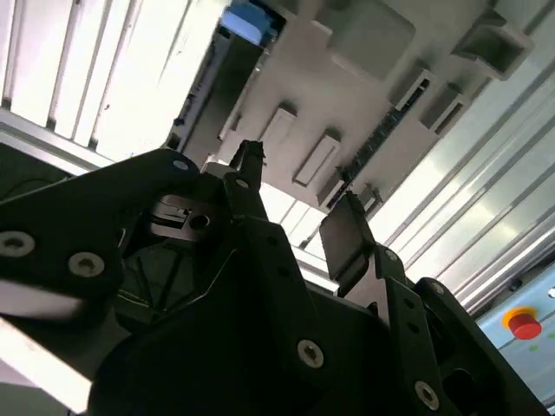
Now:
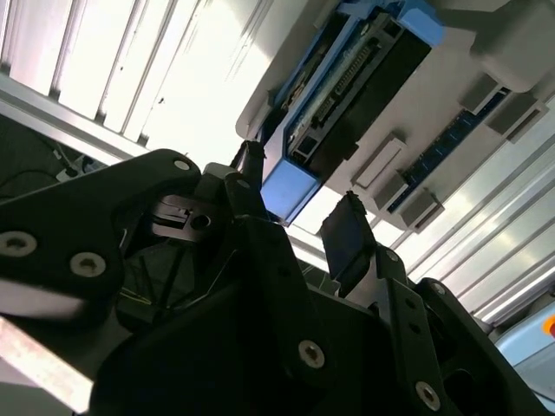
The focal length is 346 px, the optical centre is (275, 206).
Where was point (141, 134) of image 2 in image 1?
[92, 139]
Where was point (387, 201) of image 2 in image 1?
[325, 197]
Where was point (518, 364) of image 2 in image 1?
hidden
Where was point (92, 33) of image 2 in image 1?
[34, 46]
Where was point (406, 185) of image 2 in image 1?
[341, 182]
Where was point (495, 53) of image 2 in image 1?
[339, 49]
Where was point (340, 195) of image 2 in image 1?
[286, 193]
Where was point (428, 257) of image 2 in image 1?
hidden
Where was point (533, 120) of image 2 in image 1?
[459, 114]
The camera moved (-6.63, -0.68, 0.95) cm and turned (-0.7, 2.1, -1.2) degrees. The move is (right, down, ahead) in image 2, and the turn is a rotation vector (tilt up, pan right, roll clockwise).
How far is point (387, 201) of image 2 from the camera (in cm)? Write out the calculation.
Same point in image 1: (325, 197)
Lens distortion: small
Without the rotation = (325, 197) rotated by (0.7, -2.1, 1.2) degrees = (312, 194)
Parallax in x = 312 - 387 = -75 px
Pixels from centre = 312 - 275 = 37 px
Depth = (focal length × move right - pixels from centre × move ahead) / parallax = (346 × (-6.63) - 37 × 0.95) / (-75) = (-2293.98 - 35.15) / (-75) = -2329.13 / (-75) = 31.1 cm
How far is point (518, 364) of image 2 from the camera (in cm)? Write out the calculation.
Same point in image 1: hidden, so can't triangulate
Depth by eye ≈ 43.4 cm
